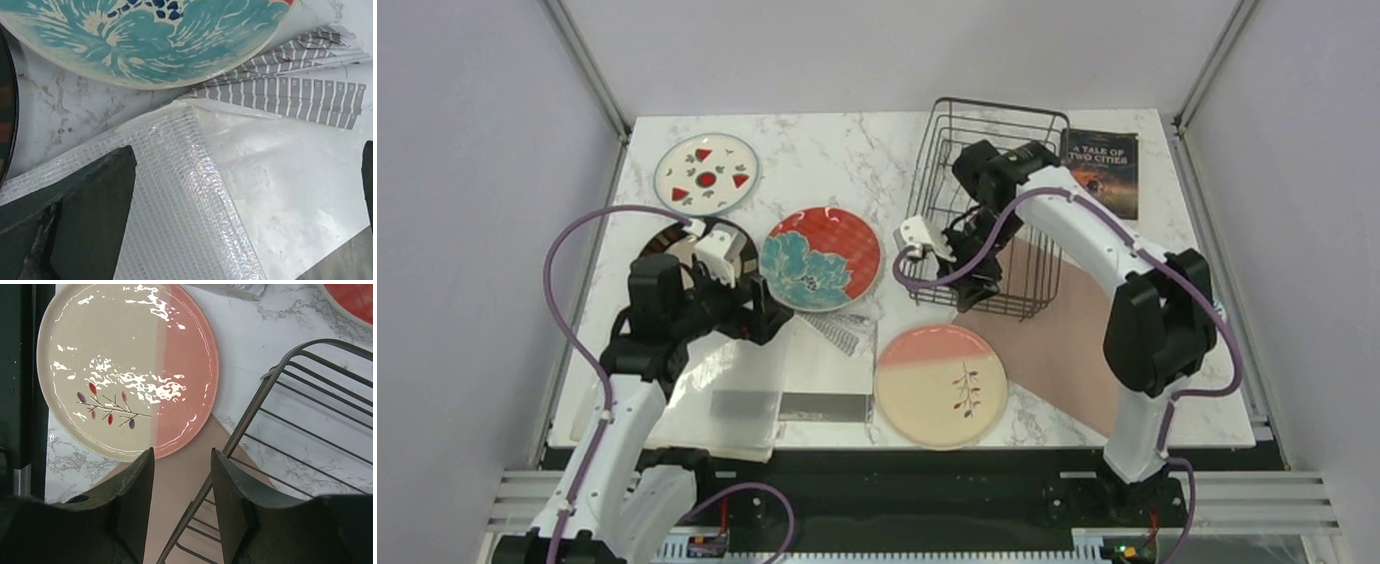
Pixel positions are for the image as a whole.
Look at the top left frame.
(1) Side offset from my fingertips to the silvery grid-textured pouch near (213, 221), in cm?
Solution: Left by 2.1 cm
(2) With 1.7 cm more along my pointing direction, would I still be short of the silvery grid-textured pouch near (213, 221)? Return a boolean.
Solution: True
